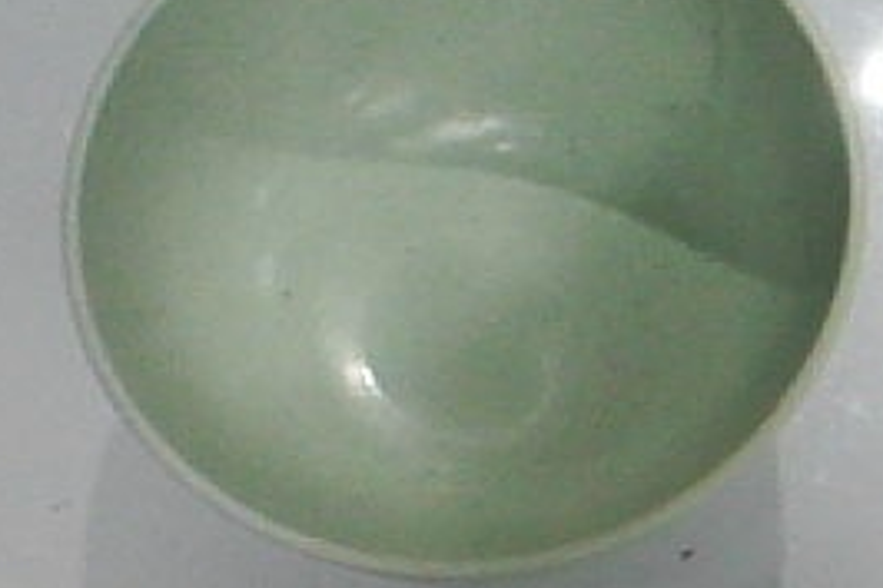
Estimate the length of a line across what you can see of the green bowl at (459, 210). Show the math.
Physical size ≈ 13.0 cm
Edge pixels: (68, 215), (851, 215)
Size in pixels = 851 - 68 = 783 px
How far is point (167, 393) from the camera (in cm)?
27.3
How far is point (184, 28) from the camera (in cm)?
28.8
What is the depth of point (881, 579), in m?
0.32
